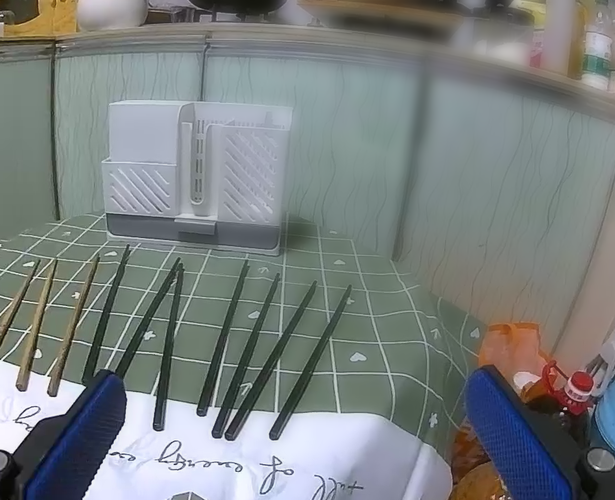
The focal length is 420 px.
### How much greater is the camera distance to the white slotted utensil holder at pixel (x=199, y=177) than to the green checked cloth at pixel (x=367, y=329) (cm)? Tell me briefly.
Around 8.2 cm deeper.

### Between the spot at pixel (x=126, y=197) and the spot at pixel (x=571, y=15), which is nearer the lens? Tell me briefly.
That would be the spot at pixel (x=126, y=197).

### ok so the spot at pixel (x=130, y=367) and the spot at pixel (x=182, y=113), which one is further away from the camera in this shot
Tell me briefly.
I'd go with the spot at pixel (x=182, y=113).

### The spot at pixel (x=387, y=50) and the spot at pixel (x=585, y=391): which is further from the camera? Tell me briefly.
the spot at pixel (x=387, y=50)

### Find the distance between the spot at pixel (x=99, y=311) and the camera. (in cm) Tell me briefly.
I'd say 38.3 cm.

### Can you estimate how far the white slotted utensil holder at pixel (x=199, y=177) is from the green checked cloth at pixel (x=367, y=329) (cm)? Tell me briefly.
It's about 27.1 cm.

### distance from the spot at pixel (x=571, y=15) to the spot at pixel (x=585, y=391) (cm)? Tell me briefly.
Roughly 73.7 cm in a straight line.

